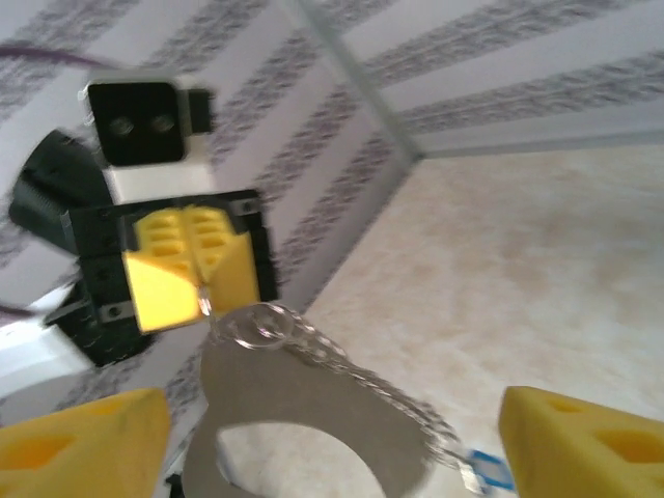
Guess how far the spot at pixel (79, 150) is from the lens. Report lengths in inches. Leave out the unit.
10.6
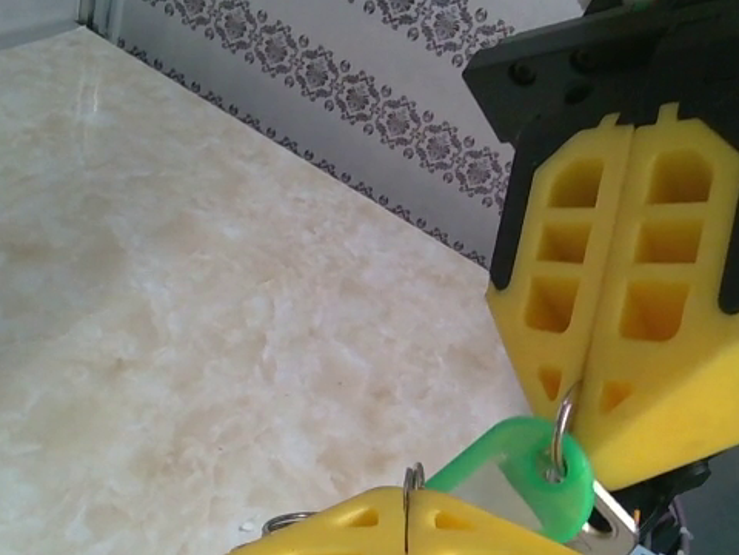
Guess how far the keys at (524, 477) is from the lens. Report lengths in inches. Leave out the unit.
3.9
